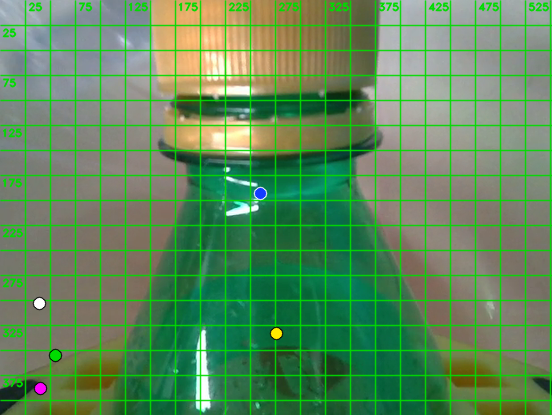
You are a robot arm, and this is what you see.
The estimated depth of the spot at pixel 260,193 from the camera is 6 cm.
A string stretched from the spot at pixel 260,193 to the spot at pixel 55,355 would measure 14 cm.
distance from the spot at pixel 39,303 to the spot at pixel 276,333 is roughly 14 cm
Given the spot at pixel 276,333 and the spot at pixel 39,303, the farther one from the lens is the spot at pixel 39,303.
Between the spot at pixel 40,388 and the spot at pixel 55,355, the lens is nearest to the spot at pixel 40,388.
